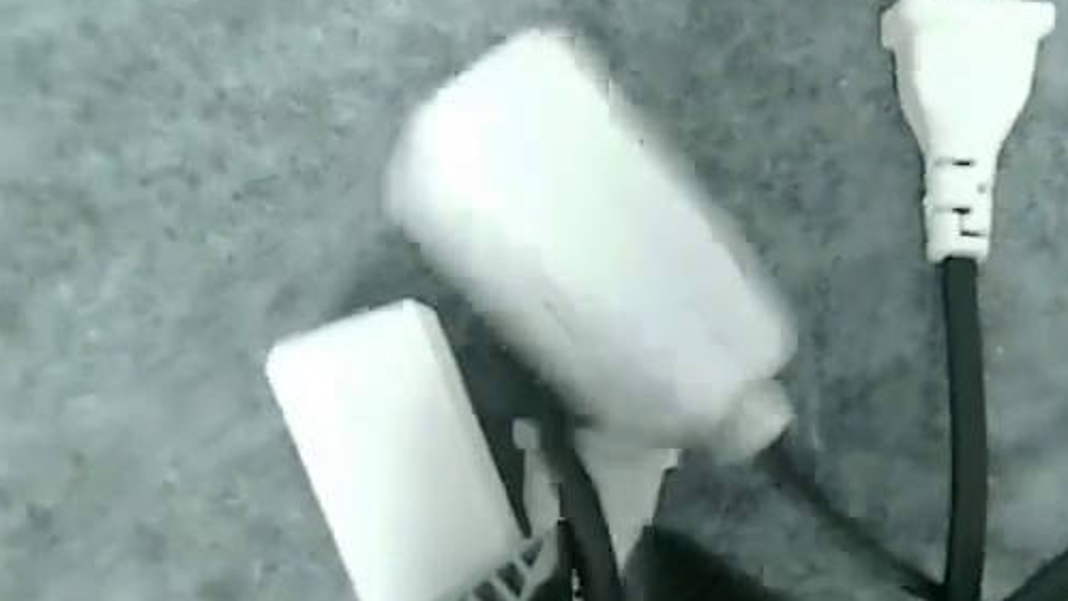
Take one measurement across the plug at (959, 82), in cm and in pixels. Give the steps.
Real size ≈ 2.0 cm
Opposite edges: (897, 64), (1025, 102)
Size in the image = √((1025 − 897)² + (102 − 64)²) = 134 px
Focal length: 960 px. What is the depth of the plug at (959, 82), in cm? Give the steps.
Distance from the camera = focal length × real size ÷ size in the image = 960 × 2.0 ÷ 134 = 14.3 cm
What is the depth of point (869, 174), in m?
0.155
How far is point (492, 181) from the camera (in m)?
0.124
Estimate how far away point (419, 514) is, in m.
0.117
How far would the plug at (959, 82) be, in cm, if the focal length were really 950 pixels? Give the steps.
Distance from the camera = focal length × real size ÷ size in the image = 950 × 2.0 ÷ 134 = 14.2 cm
